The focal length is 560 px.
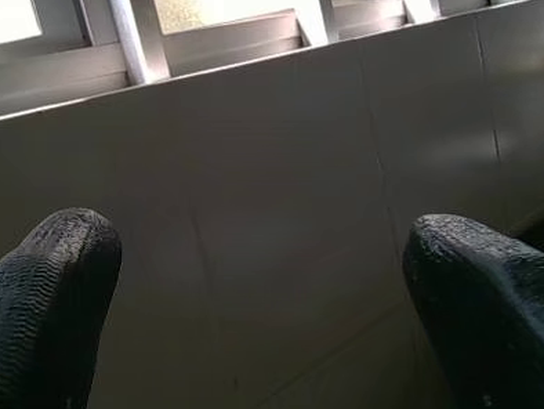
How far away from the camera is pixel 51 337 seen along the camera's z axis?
67mm

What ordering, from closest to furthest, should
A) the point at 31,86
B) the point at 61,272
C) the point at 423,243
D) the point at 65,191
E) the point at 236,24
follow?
the point at 61,272 → the point at 423,243 → the point at 65,191 → the point at 31,86 → the point at 236,24

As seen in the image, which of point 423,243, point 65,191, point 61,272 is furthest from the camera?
point 65,191

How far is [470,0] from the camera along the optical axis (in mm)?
723

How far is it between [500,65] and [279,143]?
33.2 centimetres

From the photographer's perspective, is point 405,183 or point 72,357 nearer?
point 72,357

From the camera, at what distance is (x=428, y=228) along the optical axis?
9.9 cm

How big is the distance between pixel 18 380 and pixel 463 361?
0.202 ft

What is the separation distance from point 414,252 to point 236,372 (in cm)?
30.4

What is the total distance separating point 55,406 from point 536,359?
57 millimetres

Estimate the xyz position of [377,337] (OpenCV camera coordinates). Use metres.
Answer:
(0.087, 0.110, 0.481)

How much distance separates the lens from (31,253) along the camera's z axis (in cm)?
7.5

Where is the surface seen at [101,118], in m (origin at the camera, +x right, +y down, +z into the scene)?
(-0.098, -0.050, 0.314)

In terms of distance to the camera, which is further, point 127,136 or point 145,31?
point 145,31

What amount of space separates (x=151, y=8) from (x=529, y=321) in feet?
1.276

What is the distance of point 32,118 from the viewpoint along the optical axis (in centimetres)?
28.7

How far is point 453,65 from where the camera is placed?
548mm

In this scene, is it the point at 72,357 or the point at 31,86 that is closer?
the point at 72,357

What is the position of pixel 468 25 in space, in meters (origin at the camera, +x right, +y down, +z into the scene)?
(0.196, -0.179, 0.567)

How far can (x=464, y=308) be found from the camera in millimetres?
85

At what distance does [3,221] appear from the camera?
279mm

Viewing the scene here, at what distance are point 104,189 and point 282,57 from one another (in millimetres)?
168

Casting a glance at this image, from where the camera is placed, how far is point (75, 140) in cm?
30.3
